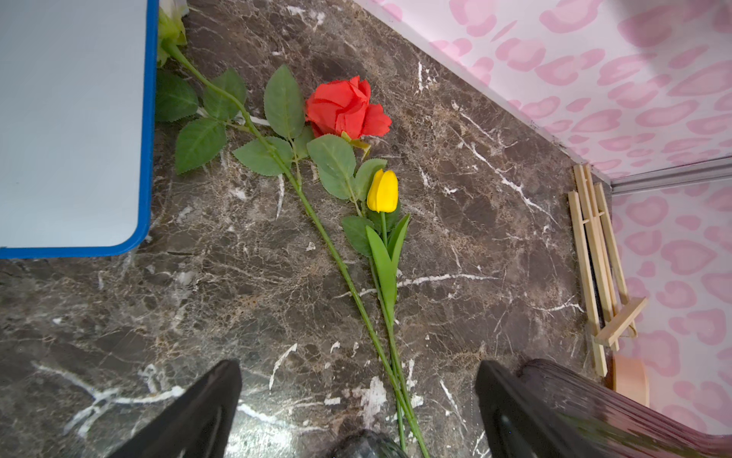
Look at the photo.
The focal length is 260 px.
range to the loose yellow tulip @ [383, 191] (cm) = 27.6
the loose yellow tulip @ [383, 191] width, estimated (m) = 0.031
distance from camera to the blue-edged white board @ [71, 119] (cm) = 16.3
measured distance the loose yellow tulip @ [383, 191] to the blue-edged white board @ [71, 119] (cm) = 24.0
